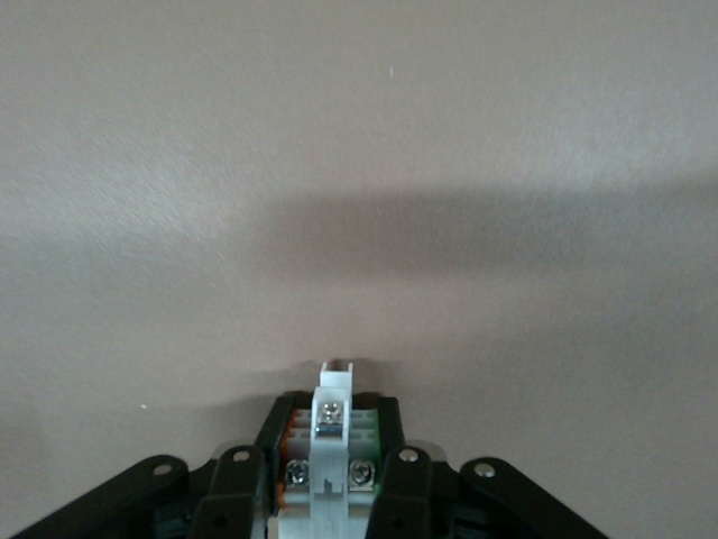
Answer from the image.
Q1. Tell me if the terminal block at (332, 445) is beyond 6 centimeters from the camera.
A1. Yes

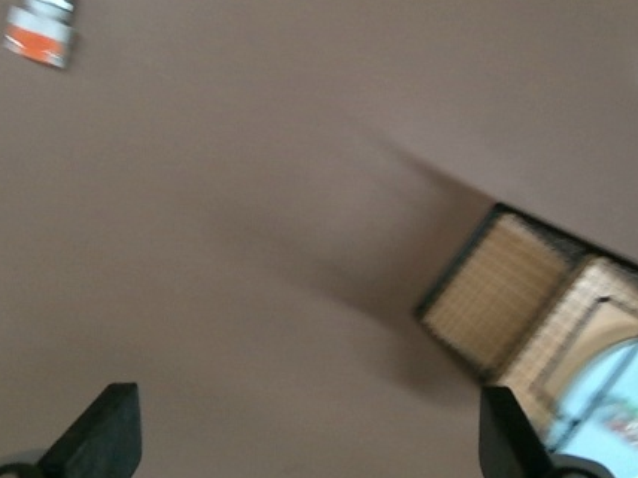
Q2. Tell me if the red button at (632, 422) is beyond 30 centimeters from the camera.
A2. Yes

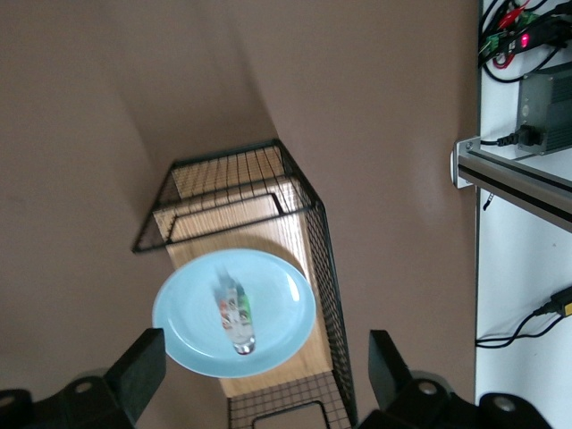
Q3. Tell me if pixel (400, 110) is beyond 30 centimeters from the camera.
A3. Yes

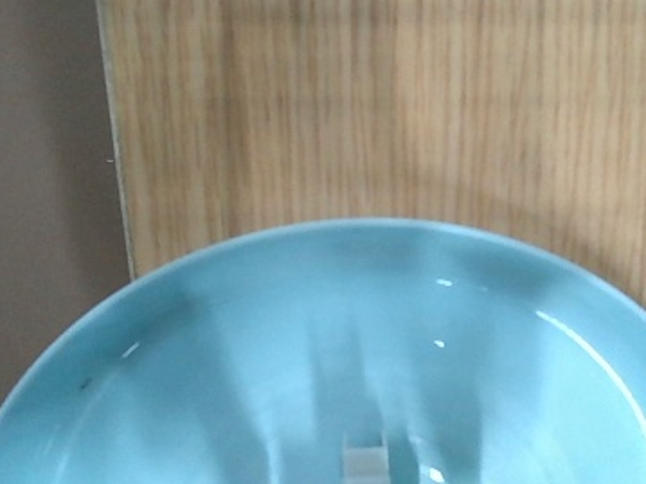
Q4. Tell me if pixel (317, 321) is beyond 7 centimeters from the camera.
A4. Yes

